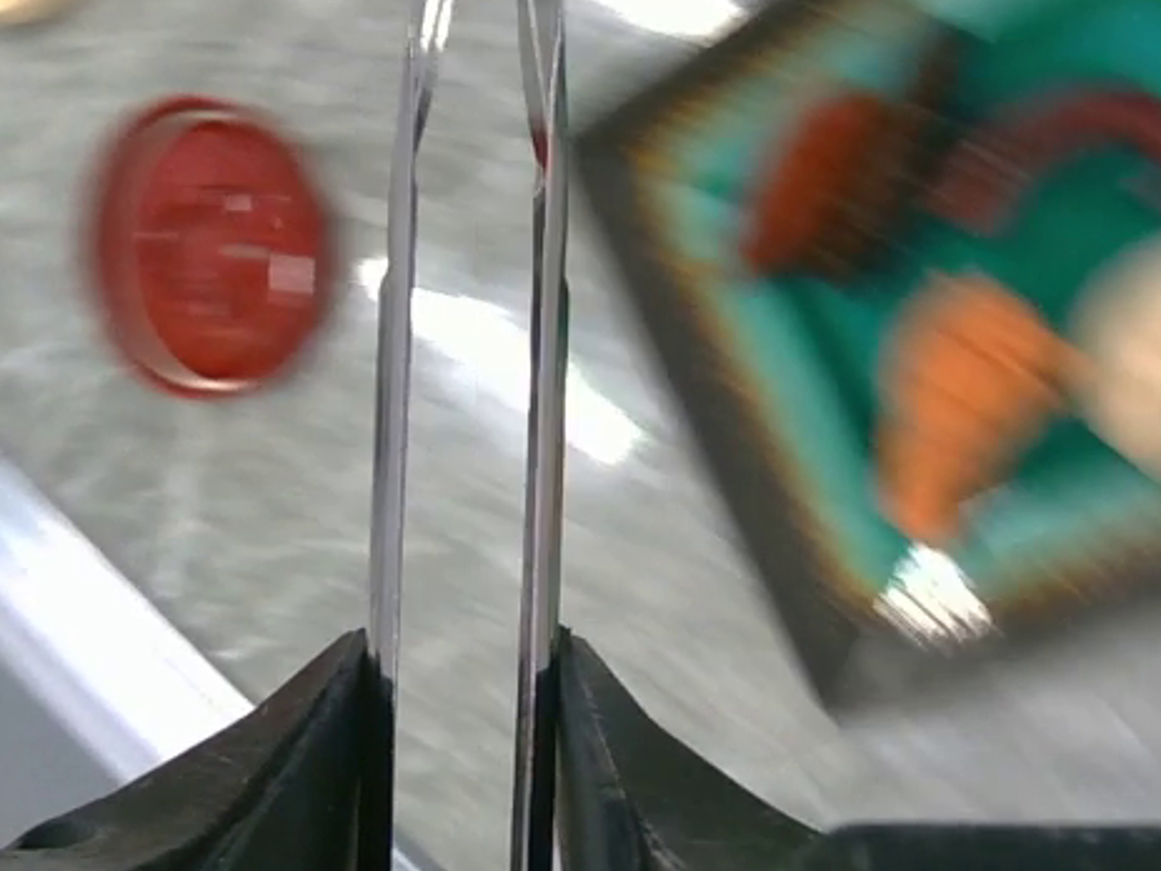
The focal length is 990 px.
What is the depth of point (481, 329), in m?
0.356
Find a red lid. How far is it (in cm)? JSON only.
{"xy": [213, 251], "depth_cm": 39.6}
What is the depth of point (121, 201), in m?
0.408
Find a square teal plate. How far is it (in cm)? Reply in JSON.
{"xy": [769, 356], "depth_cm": 29.8}
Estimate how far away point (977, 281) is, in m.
0.272
